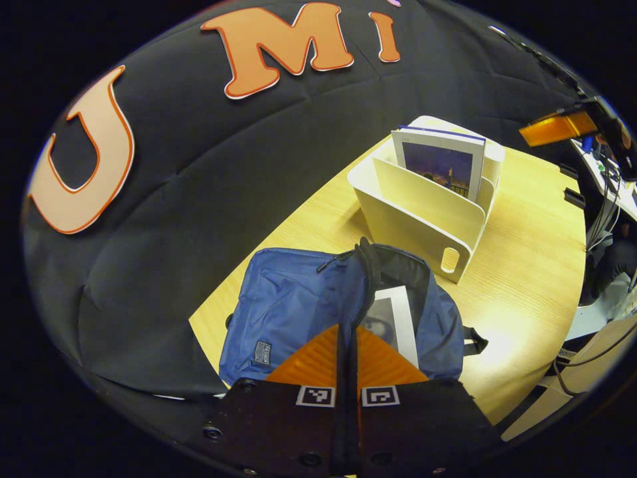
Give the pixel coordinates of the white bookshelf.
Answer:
(420, 212)

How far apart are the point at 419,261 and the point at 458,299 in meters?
0.141

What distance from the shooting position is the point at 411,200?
0.379 metres

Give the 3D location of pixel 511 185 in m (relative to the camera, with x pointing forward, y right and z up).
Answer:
(0.396, 0.541, 0.180)

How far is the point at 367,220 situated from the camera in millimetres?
418

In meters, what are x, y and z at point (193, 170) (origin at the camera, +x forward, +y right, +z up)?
(0.341, -0.245, 0.150)

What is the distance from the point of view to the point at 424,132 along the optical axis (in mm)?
275

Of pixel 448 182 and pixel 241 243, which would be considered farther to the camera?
pixel 241 243

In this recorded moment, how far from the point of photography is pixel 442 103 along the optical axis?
24.27 inches

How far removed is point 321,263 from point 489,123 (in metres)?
1.202

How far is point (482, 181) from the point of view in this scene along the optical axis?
302 millimetres

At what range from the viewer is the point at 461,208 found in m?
0.297

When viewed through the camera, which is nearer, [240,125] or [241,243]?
[240,125]

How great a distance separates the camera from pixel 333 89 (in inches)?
16.41

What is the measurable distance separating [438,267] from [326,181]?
448mm

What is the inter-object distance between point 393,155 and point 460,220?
207 millimetres

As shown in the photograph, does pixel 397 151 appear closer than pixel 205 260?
Yes

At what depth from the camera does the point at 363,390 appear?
0.204 ft
